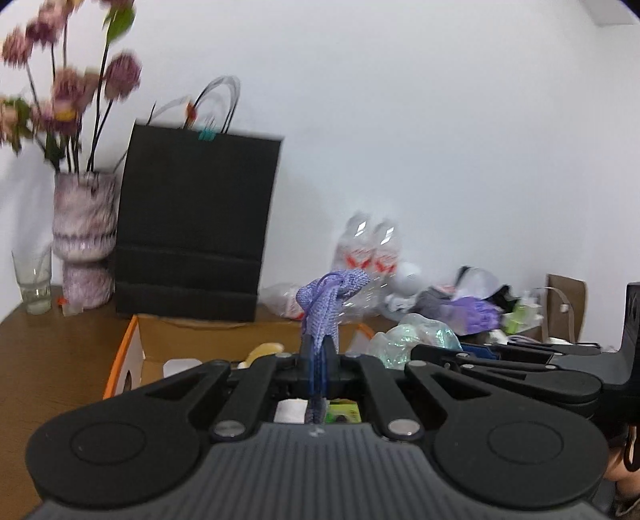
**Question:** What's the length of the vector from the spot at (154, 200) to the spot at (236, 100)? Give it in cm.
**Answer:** 25.3 cm.

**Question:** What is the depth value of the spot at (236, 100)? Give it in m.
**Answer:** 0.498 m.

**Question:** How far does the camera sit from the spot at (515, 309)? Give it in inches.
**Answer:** 28.3 in.

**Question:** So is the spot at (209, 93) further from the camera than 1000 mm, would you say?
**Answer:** Nope.

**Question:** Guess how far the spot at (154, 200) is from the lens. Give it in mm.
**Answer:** 415 mm.

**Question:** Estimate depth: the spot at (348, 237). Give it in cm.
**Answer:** 63.3 cm.

